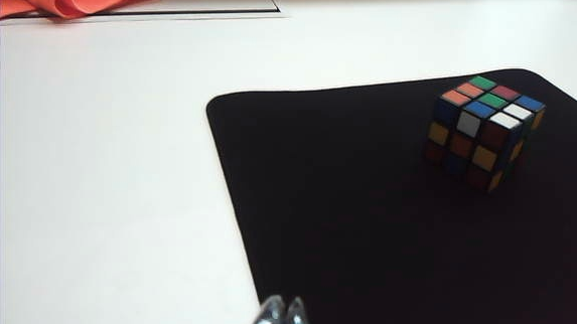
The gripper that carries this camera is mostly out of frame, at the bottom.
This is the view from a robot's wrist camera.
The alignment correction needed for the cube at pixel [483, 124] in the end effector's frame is 111 mm right and 64 mm down.
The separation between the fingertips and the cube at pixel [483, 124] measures 246 mm.
